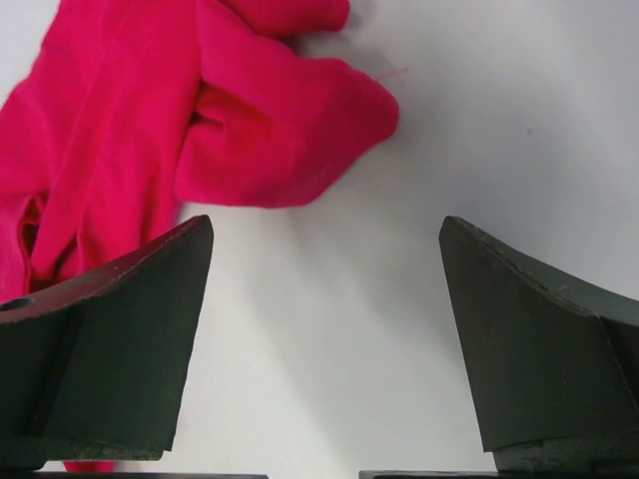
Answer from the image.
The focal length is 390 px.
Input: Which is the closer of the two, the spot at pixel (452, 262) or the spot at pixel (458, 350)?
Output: the spot at pixel (452, 262)
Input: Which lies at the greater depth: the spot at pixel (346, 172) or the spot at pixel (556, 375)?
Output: the spot at pixel (346, 172)
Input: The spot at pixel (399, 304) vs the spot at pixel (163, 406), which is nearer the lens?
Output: the spot at pixel (163, 406)
